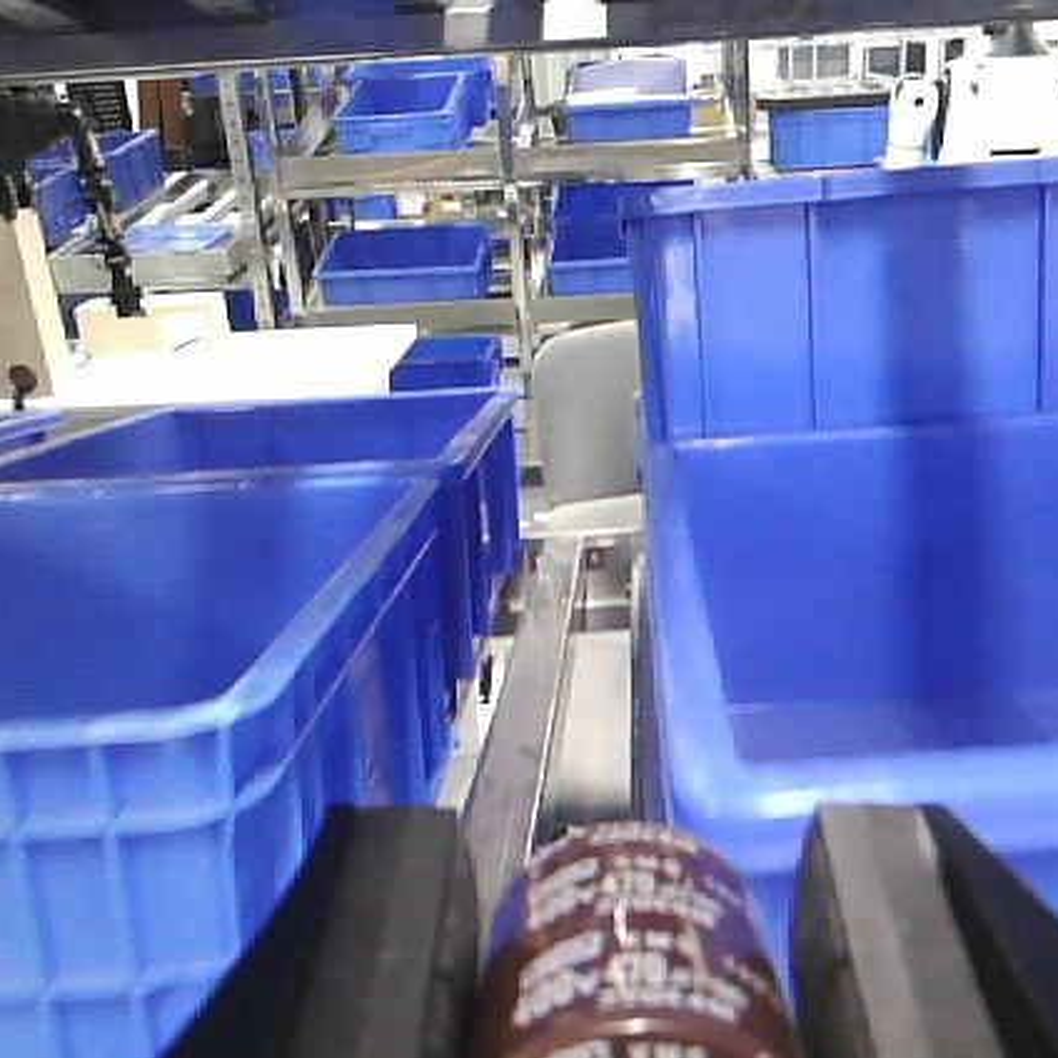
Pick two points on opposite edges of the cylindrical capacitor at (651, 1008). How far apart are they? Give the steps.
Actual size ≈ 2.6 cm
Opposite edges: (480, 1008), (787, 1008)
Size in pixels = 787 − 480 = 307 px
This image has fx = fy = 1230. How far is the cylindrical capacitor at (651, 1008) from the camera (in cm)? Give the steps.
Distance from the camera = focal length × actual size ÷ size in pixels = 1230 × 2.6 ÷ 307 = 10.4 cm
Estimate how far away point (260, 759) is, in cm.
35.5
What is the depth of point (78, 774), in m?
0.326
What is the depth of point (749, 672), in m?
0.714
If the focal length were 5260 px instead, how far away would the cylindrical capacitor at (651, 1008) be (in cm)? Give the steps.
Distance from the camera = focal length × actual size ÷ size in pixels = 5260 × 2.6 ÷ 307 = 44.5 cm
